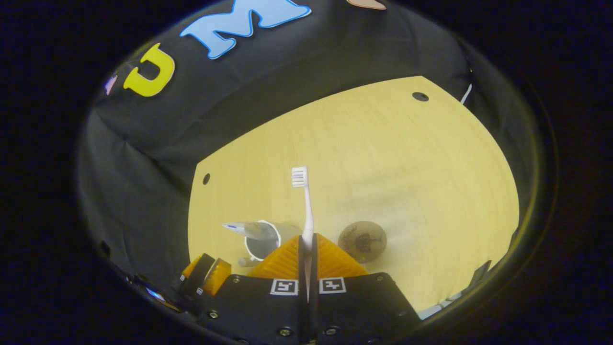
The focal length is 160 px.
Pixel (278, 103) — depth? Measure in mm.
Depth: 502 mm.
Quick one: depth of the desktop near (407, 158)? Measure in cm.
Roughly 29.4 cm.
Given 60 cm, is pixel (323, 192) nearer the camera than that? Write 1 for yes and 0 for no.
1
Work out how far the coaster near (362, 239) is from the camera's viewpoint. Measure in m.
I'd say 0.264 m.
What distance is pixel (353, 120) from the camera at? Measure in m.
About 0.405 m.
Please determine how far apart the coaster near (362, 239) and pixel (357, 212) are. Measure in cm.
That's roughly 6.4 cm.
